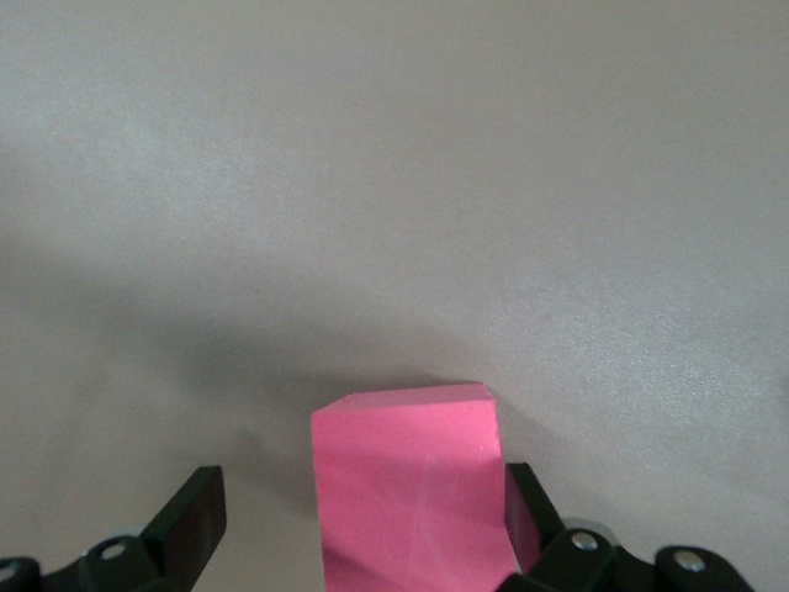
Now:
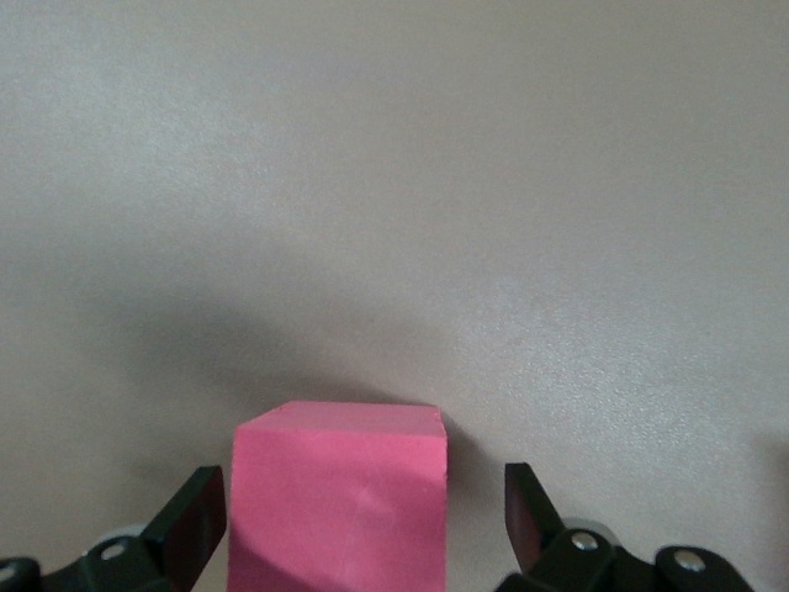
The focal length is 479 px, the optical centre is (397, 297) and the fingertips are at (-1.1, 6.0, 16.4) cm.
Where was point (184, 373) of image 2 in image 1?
[251, 378]
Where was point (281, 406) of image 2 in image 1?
[344, 397]
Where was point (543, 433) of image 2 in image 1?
[581, 398]
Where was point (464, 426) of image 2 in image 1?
[507, 399]
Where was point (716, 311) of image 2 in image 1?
[733, 266]
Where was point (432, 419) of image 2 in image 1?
[477, 392]
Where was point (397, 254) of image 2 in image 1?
[428, 251]
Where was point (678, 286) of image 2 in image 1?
[693, 247]
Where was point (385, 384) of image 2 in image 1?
[431, 368]
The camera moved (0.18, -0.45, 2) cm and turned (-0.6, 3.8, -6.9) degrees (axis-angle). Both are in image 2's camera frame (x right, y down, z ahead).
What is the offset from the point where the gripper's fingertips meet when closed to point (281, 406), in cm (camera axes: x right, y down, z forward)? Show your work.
Same point in image 1: (344, 397)
Lens distortion: small
With the camera's turn undone = (344, 397) rotated by (0.6, -3.8, 6.9) degrees = (300, 384)
Parallax in y = 384 - 406 = -22 px
Pixels from centre = 384 - 297 = 87 px
Depth = (focal length * move down - pixels from centre * move ahead) / parallax = (479 * (-0.45) - 87 * 2) / (-22) = (-215.55 - 174) / (-22) = -389.55 / (-22) = 17.7 cm
Right of the camera = (x - centre x) * depth / focal length = (281 - 397) * 17.7 / 479 = -4.3 cm
Down from the camera = (y - centre y) * depth / focal length = (406 - 297) * 17.7 / 479 = 4.0 cm
Offset = (right, down, depth) - fingertips = (-4.3, 4.0, 17.7) - (-1.1, 6.0, 16.4) = (-3.2, -2.0, 1.3) cm
If I closed now, would that point be between the fingertips? no
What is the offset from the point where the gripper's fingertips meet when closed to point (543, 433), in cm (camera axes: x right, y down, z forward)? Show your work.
Same point in image 1: (581, 398)
Lens distortion: small
With the camera's turn undone = (581, 398) rotated by (0.6, -3.8, 6.9) degrees = (532, 410)
Parallax in y = 410 - 433 = -23 px
Pixels from centre = 410 - 297 = 113 px
Depth = (focal length * move down - pixels from centre * move ahead) / parallax = (479 * (-0.45) - 113 * 2) / (-23) = (-215.55 - 226) / (-23) = -441.55 / (-23) = 19.2 cm
Right of the camera = (x - centre x) * depth / focal length = (543 - 397) * 19.2 / 479 = 5.9 cm
Down from the camera = (y - centre y) * depth / focal length = (433 - 297) * 19.2 / 479 = 5.5 cm
Offset = (right, down, depth) - fingertips = (5.9, 5.5, 19.2) - (-1.1, 6.0, 16.4) = (7.0, -0.5, 2.8) cm
If I closed now, would that point be between the fingertips? no
